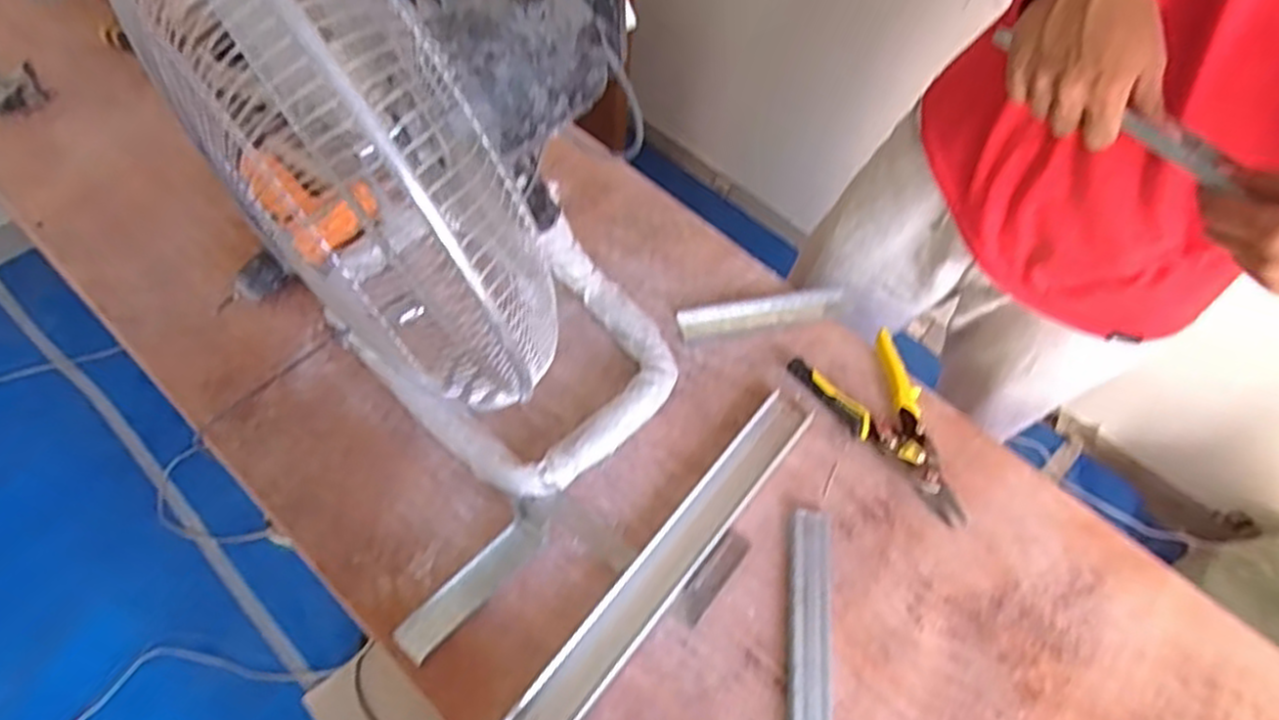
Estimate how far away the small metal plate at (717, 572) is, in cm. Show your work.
Endpoints: (742, 535), (683, 617)
Actual size ≈ 10.1 cm
Size in the image = √((742 − 683)² + (617 − 535)²) = 101 px
Focal length ≈ 770 px
Distance = focal length × actual size ÷ size in the image = 770 × 10.1 ÷ 101 = 77.0 cm
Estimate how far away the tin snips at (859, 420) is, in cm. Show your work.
Endpoints: (798, 357), (964, 522)
Actual size ≈ 25.4 cm
Size in the image = √((964 − 798)² + (522 − 357)²) = 234 px
Distance = focal length × actual size ÷ size in the image = 770 × 25.4 ÷ 234 = 83.6 cm
